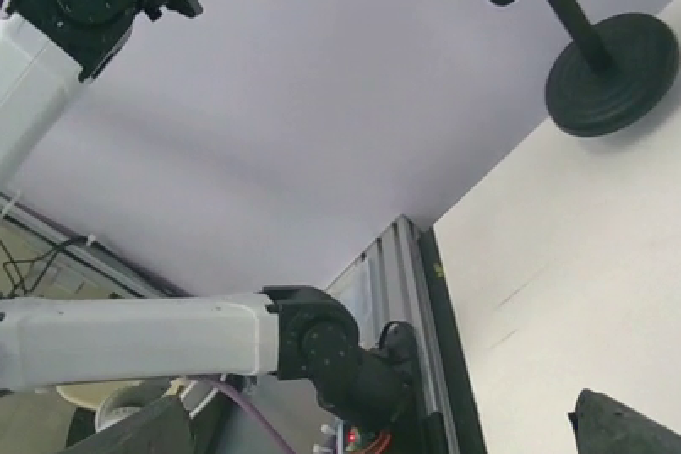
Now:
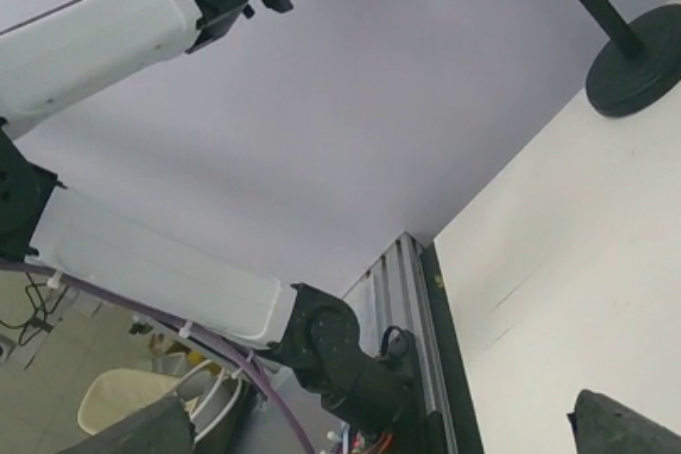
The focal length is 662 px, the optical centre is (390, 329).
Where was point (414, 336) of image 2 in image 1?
[413, 329]
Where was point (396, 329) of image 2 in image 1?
[394, 323]
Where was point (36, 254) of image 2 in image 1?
moved
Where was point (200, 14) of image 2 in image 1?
moved
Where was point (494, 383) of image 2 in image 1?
[499, 388]
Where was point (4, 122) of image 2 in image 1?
moved
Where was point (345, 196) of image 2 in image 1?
[341, 176]
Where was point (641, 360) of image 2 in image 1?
[660, 377]
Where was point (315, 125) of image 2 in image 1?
[312, 101]
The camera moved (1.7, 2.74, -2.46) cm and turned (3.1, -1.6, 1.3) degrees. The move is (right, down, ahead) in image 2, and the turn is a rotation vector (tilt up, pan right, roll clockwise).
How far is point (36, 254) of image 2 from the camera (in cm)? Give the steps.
Same point in image 1: it moved, so can't triangulate
Estimated depth ≈ 43.8 cm
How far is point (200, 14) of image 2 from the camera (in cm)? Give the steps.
Same point in image 1: it moved, so can't triangulate
Estimated depth ≈ 48.9 cm
